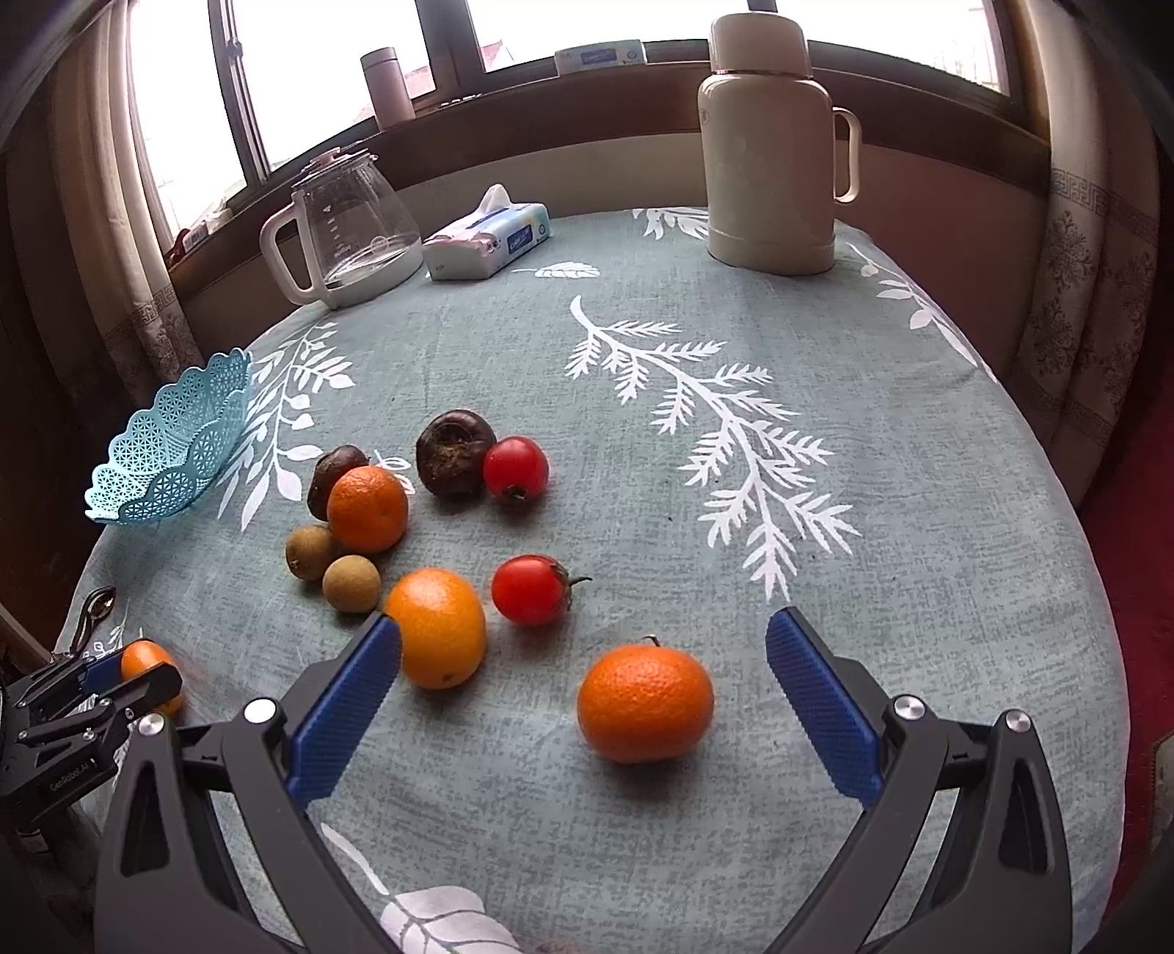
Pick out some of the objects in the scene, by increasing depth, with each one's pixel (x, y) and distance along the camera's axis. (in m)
- orange fruit: [653, 701]; 0.103 m
- orange fruit: [439, 617]; 0.135 m
- red cherry tomato: [527, 590]; 0.149 m
- small brown longan: [351, 583]; 0.167 m
- orange fruit: [367, 509]; 0.182 m
- small brown longan: [310, 550]; 0.183 m
- red cherry tomato: [516, 467]; 0.191 m
- tissue pack: [477, 245]; 0.398 m
- glass pitcher: [359, 241]; 0.456 m

